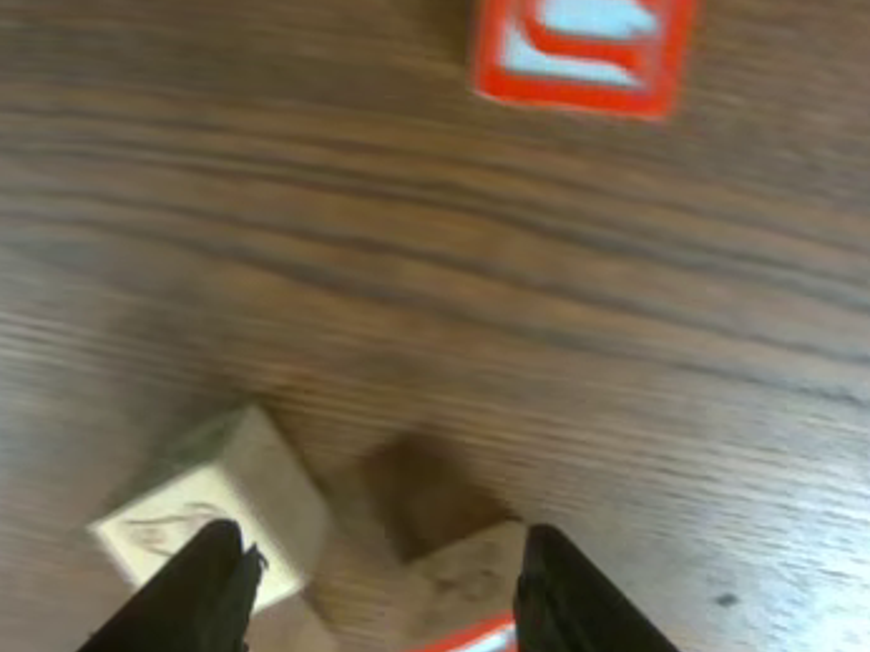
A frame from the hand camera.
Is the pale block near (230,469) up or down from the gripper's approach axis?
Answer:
down
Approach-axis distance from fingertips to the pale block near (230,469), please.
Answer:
5.0 centimetres
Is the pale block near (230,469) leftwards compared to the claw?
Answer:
yes
